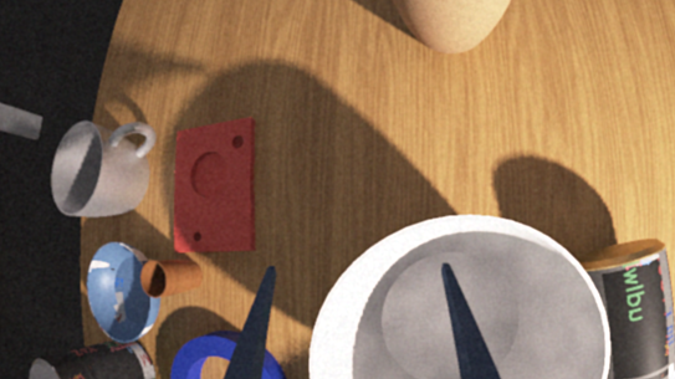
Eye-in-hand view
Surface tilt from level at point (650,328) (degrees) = 2 deg
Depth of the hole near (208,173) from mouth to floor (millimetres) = 8 mm
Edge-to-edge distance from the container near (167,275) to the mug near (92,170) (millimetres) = 75 mm
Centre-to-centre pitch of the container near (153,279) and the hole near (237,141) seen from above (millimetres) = 129 mm
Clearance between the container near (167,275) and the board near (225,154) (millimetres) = 7 mm
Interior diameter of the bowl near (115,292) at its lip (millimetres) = 93 mm
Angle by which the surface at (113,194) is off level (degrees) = 87 deg
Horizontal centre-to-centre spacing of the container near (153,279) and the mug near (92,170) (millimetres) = 134 mm
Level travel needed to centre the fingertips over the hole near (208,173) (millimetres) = 176 mm
